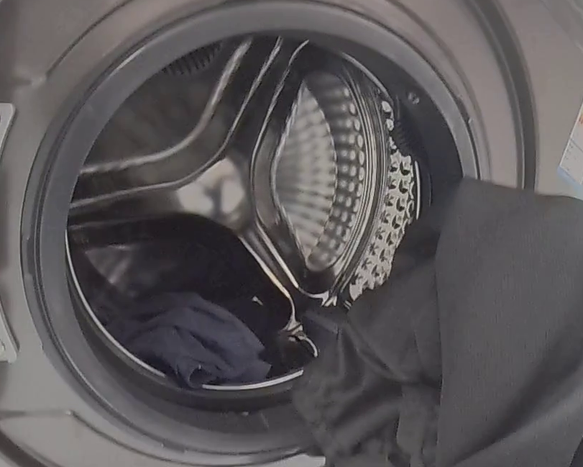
- 0.7 m — is point (92, 259) closer than that to the camera?
A. Yes
B. No
- A
- For this image, determine the depth of point (449, 167).
A. 0.519 m
B. 0.281 m
- B
- Is point (461, 350) nearer to the camera than point (579, 41), or the other way round?
A. point (461, 350)
B. point (579, 41)
- A
- What is the distance between the camera and point (270, 426)?
A. 0.283 m
B. 0.422 m
C. 0.189 m
D. 0.630 m
- A
